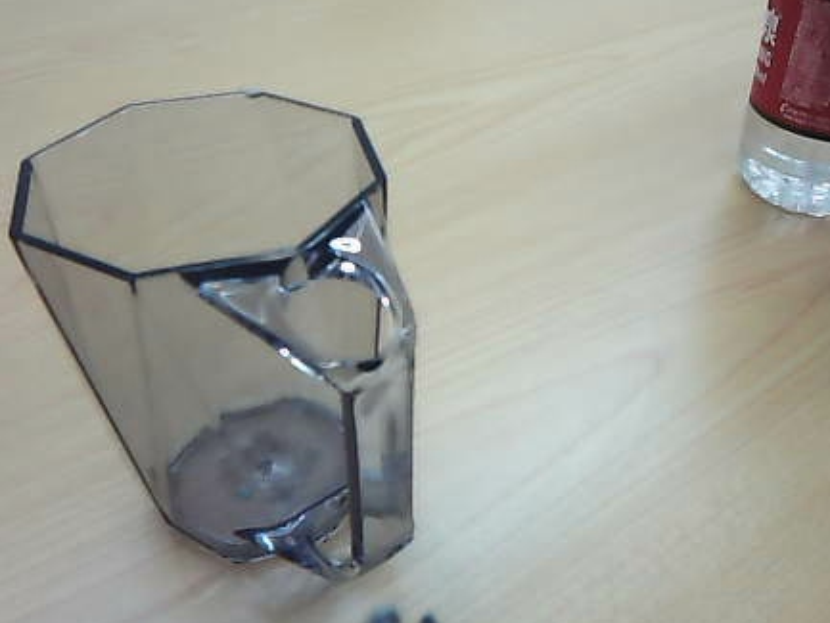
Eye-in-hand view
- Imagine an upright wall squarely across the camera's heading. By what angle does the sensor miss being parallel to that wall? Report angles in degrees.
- 39 degrees.
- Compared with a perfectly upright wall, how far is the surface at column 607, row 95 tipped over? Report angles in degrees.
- 90 degrees.
